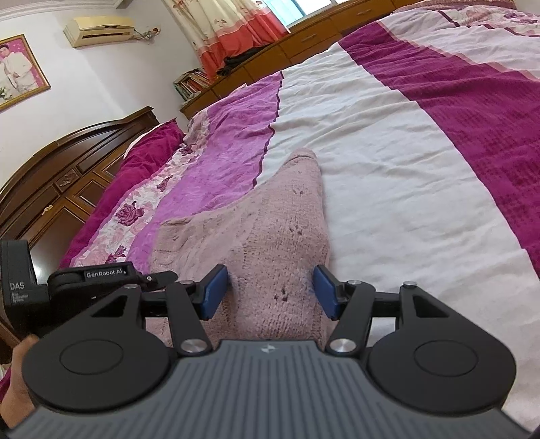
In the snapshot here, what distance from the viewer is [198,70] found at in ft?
7.725

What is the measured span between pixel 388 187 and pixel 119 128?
1.893m

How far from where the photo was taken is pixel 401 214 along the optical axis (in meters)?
0.187

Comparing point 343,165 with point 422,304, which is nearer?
point 422,304

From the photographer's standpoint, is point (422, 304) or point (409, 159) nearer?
point (422, 304)

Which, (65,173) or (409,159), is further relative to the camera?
(65,173)

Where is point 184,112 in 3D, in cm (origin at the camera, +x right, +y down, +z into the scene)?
(-88.1, -101.8, 239.1)

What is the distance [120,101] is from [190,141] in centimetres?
103.2

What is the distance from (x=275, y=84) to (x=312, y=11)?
204.3cm

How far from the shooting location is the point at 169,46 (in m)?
2.288

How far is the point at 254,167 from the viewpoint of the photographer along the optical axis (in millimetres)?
494

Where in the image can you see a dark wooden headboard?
(68,169)

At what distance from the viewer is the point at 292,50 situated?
191.7 cm

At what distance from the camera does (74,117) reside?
1.231 metres

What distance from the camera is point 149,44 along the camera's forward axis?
225.3 cm

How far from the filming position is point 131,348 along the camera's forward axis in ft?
0.162

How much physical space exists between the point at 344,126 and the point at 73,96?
187.4 centimetres

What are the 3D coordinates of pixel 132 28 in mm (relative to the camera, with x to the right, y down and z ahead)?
(-1423, -1897, 1819)
